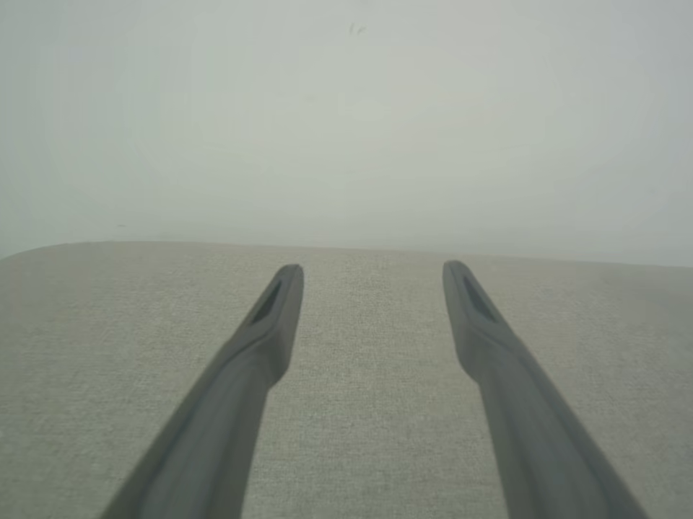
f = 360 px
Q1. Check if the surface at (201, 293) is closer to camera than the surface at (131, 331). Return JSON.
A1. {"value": false}

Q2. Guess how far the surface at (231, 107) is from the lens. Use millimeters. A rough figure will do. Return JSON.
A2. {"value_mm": 535}

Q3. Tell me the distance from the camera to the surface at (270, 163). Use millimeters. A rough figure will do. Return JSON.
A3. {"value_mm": 573}

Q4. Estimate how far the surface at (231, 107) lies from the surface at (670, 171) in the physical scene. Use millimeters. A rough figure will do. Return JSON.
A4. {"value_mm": 743}

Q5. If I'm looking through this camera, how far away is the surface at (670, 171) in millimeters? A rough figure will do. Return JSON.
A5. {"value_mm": 547}

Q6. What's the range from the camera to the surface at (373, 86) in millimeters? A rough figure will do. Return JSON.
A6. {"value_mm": 508}

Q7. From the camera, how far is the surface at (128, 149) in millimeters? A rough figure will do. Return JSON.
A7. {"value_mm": 575}

